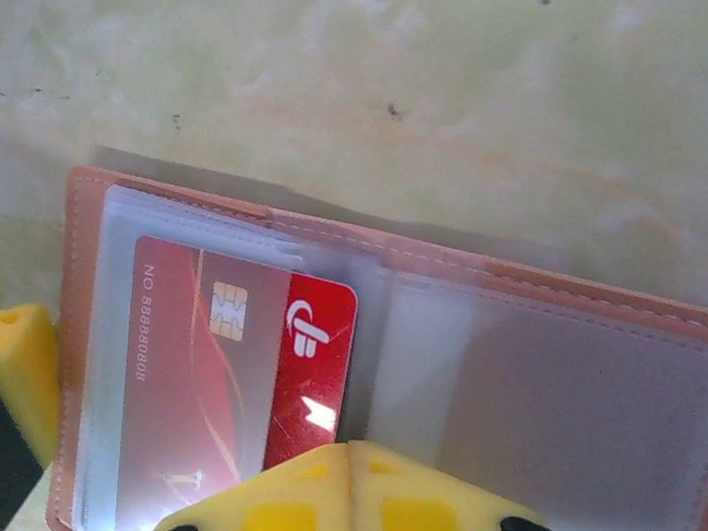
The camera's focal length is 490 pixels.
Find the distance between the spot at (357, 137) and the camera. I need it in millimeters.
98 millimeters, roughly.

How far is the spot at (483, 77) from the red credit card at (234, 374), in millimeters?
Around 76 millimeters, point to point.

Between the spot at (143, 357) and the spot at (338, 366), what's the distance, in millimeters?
About 49 millimeters.

